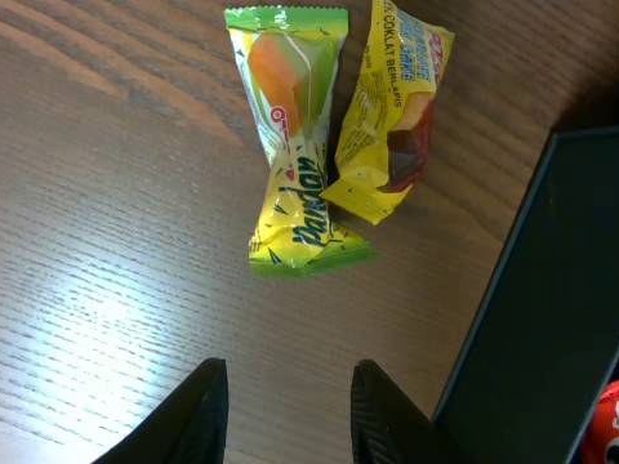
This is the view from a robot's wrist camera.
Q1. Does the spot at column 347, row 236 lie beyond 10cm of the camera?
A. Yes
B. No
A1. A

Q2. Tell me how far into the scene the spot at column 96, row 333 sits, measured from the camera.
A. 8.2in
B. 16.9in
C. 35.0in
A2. A

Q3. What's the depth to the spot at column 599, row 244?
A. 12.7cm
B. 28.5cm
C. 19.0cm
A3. C

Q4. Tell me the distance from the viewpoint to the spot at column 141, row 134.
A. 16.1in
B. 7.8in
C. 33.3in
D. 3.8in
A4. B

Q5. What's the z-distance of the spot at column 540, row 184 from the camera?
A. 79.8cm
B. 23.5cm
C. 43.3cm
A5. B

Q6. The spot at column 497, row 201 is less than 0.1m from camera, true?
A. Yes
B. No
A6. B

